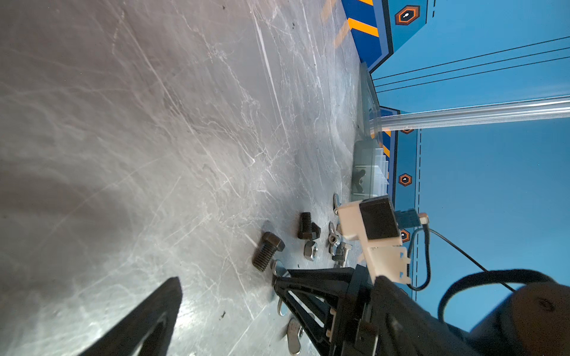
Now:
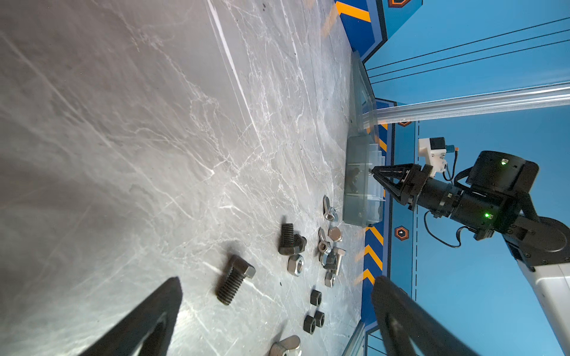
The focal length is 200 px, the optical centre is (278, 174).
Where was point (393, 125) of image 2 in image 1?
[396, 132]
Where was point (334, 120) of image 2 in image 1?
[344, 125]
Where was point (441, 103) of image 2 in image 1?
[441, 112]
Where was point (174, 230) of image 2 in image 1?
[227, 204]
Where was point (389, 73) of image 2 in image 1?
[393, 83]
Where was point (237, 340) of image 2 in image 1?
[265, 307]
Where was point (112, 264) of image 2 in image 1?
[190, 223]
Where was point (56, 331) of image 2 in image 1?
[158, 266]
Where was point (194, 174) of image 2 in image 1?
[241, 160]
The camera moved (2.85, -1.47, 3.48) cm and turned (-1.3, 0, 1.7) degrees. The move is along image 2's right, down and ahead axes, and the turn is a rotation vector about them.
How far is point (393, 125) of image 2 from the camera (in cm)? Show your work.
In image 1: (396, 132)
Lens distortion: small
Without the rotation = (396, 132) rotated by (1.3, 0, -1.7) degrees = (395, 124)
Parallax in x = 395 - 393 = 2 px, too small to triangulate
Estimated depth ≈ 78.2 cm
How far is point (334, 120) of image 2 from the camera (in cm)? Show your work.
In image 1: (344, 125)
Lens distortion: small
Without the rotation = (344, 125) rotated by (1.3, 0, -1.7) degrees = (343, 118)
Parallax in x = 343 - 334 = 9 px, too small to triangulate
Estimated depth ≈ 40.1 cm
